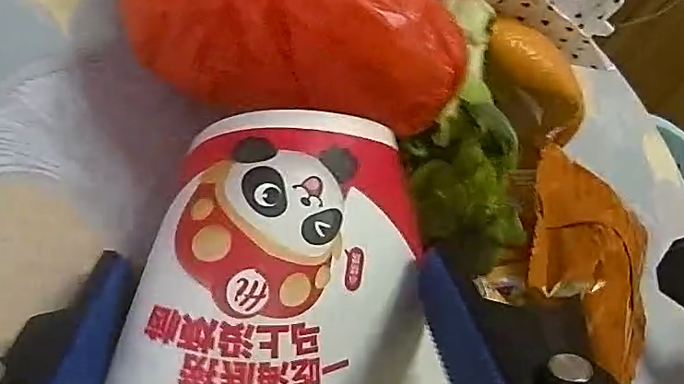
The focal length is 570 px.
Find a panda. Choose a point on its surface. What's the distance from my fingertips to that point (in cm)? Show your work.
Where the fingertips would meet: at (278, 266), depth ≈ 13.1 cm
Panda: at (257, 238), depth ≈ 10.2 cm
Ahead = object depth − fingertip depth = 10.2 − 13.1 = -2.9 cm
Right of the fingertips ≈ -0.4 cm
Down from the fingertips ≈ -1.3 cm
Total distance = √(ahead² + right² + down²) = √((-2.9)² + (-0.4)² + (-1.3)²) = 3.2 cm
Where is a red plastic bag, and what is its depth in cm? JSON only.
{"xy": [257, 13], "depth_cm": 12.0}
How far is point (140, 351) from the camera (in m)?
0.094
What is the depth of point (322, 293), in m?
0.100
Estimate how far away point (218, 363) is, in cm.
9.2
